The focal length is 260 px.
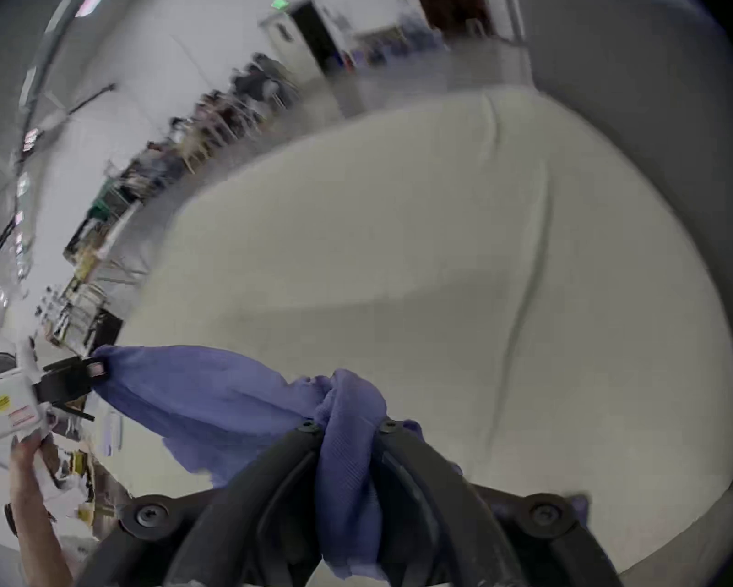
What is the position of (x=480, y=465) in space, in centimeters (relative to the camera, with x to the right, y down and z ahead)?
(16.1, 23.3, 28.6)

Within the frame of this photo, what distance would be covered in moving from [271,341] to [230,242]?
1.591 ft

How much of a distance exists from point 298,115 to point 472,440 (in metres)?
4.566

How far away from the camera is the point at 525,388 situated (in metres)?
0.319

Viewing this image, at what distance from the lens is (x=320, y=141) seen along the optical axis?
1015 millimetres

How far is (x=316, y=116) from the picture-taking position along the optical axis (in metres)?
3.063

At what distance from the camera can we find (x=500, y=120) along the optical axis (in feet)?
2.249

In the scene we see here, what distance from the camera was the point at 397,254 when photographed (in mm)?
524

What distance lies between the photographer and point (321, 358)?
455mm

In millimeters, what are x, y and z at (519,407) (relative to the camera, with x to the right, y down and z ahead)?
(222, 159, 310)

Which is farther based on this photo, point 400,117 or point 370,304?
point 400,117

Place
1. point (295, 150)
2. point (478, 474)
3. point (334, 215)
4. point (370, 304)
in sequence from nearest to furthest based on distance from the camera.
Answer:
point (478, 474)
point (370, 304)
point (334, 215)
point (295, 150)

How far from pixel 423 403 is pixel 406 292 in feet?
0.652

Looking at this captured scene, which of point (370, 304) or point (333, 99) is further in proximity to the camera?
point (333, 99)

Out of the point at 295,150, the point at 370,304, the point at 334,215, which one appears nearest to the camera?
the point at 370,304

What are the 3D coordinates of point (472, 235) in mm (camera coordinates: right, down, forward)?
(212, -115, 486)

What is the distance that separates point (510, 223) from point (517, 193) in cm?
10.4

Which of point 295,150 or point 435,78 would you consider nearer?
point 295,150

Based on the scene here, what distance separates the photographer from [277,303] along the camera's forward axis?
22.21 inches

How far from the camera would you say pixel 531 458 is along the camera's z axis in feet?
0.874

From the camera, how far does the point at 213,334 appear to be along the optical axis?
586mm

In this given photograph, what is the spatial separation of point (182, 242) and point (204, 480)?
1044mm

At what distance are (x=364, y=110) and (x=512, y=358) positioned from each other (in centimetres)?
316.1
